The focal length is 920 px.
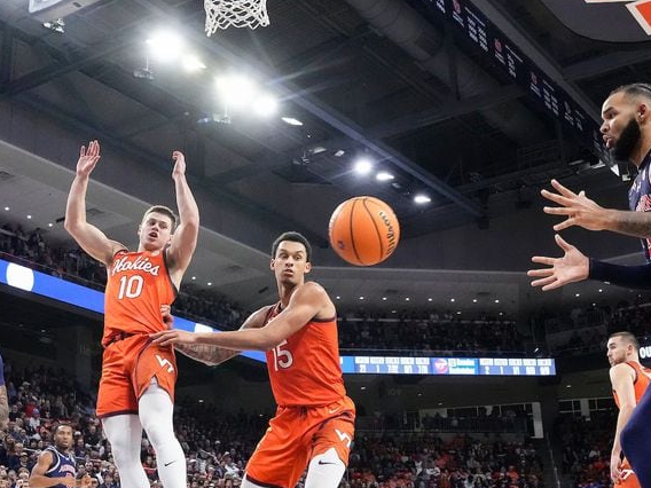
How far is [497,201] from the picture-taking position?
30.2m

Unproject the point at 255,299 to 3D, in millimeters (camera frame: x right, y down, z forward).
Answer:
(-2382, 1854, 30571)

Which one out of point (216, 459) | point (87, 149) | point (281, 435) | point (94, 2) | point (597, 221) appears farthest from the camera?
point (216, 459)

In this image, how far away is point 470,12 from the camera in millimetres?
16756

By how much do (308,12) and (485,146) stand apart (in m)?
9.78

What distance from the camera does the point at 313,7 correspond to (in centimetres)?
1861

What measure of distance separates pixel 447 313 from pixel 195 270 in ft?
34.2

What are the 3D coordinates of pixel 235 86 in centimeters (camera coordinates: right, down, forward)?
(-182, -315, 1830)

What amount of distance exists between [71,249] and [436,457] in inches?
569

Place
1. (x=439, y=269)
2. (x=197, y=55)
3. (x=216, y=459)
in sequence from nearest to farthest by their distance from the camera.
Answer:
(x=197, y=55), (x=216, y=459), (x=439, y=269)

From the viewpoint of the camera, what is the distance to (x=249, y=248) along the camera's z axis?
86.9 feet

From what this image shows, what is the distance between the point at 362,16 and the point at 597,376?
68.1 ft

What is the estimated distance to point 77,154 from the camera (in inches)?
808

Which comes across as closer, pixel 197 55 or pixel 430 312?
pixel 197 55

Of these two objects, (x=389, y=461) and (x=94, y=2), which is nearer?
(x=94, y=2)

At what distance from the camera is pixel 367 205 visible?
5.81 metres

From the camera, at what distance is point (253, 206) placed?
88.8 ft

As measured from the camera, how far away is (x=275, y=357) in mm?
4787

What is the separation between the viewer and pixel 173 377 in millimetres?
5061

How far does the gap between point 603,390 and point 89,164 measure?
32026 millimetres

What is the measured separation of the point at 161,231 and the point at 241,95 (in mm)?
13579

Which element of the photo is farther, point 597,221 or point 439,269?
point 439,269

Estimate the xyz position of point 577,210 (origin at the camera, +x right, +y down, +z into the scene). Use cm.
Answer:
(88, -12, 343)
